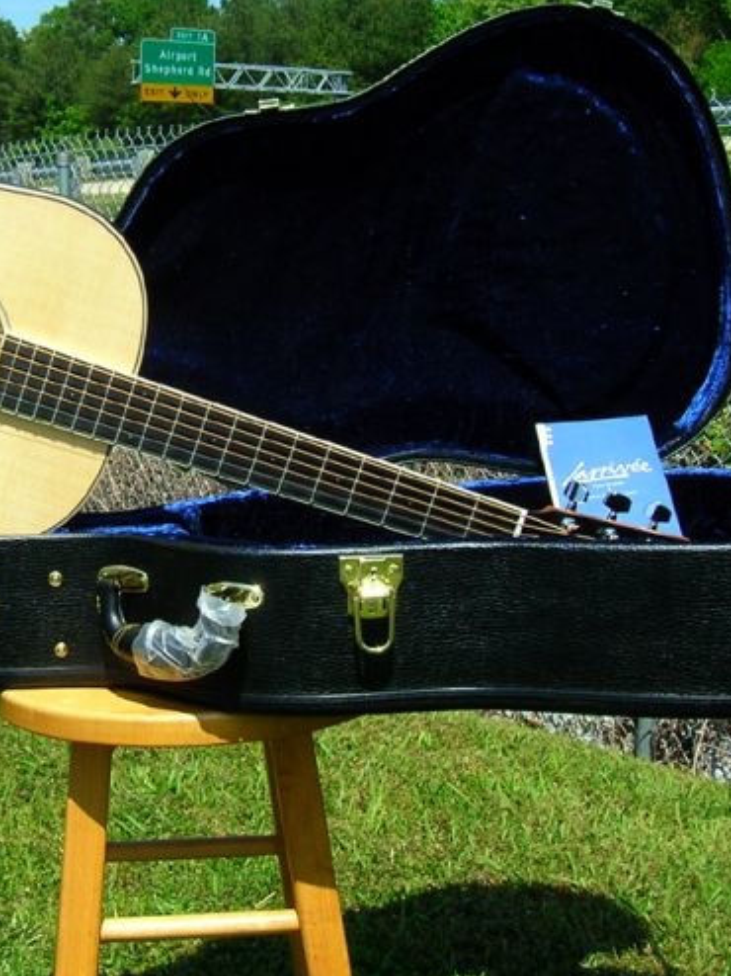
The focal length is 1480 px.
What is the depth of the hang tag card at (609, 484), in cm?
214.3
